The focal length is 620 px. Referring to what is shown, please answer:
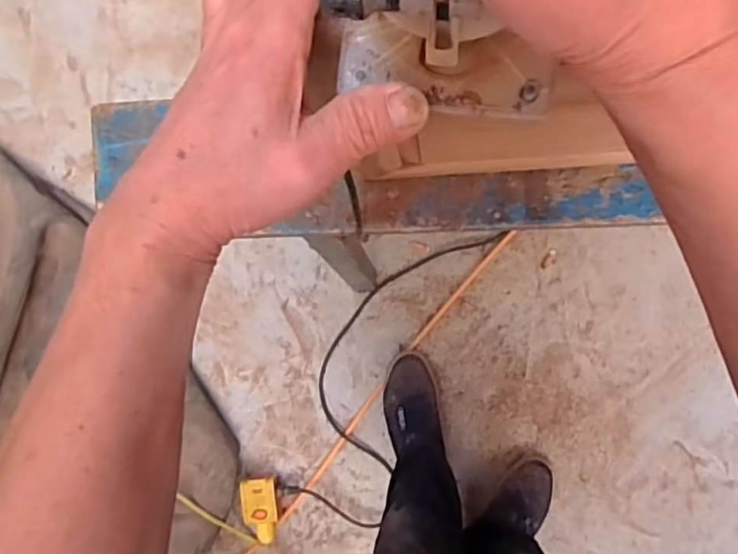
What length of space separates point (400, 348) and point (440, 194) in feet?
1.80

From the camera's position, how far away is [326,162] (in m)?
0.24

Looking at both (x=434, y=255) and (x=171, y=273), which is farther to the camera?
(x=434, y=255)

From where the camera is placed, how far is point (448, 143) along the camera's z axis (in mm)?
502

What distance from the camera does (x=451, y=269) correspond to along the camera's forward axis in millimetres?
1106

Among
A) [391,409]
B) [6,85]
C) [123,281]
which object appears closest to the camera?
[123,281]

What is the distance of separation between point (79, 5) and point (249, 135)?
114.9 cm

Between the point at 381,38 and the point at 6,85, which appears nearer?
the point at 381,38

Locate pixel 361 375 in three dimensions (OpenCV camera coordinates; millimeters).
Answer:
(-13, 182, 1132)

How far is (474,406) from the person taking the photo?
1111 mm

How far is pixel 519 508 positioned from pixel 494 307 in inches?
13.74

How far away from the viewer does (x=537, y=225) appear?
0.61m

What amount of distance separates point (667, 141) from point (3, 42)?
1.33 meters

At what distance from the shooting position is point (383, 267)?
44.43 inches

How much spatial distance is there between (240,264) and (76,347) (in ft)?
3.00

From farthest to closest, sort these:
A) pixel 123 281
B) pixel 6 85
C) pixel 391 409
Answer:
1. pixel 6 85
2. pixel 391 409
3. pixel 123 281

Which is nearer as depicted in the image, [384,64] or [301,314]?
[384,64]

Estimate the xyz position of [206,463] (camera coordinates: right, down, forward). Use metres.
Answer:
(-0.287, 0.331, 1.091)

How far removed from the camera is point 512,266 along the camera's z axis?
1.09 m

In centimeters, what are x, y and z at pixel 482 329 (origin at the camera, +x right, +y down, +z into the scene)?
(20.4, 9.5, 110.2)

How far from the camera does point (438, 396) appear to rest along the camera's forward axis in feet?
3.66

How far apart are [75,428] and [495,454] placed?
0.97 m

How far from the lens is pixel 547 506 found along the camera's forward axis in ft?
3.53
